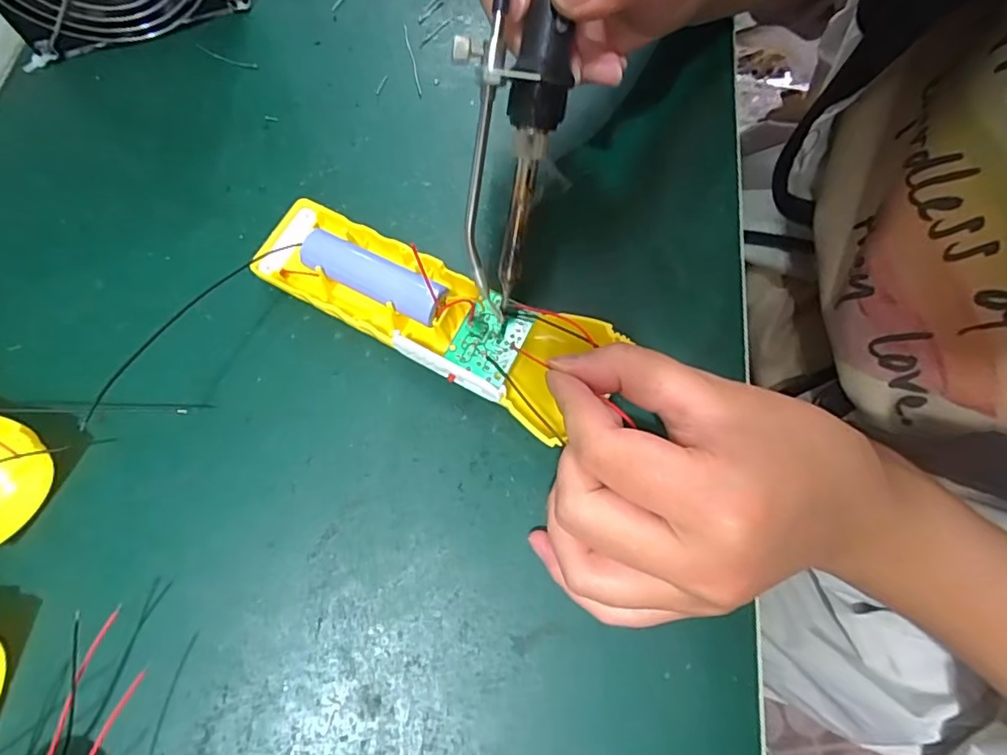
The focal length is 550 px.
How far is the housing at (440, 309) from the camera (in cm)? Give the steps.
Opposite edges: (253, 256), (564, 438)
Physical span ~ 15.2 cm
Span in pixels = sqrt((564 - 253)**2 + (438 - 256)**2) = 360 px
Distance = focal length * physical span / span in pixels = 550 * 15.2 / 360 = 23.2 cm
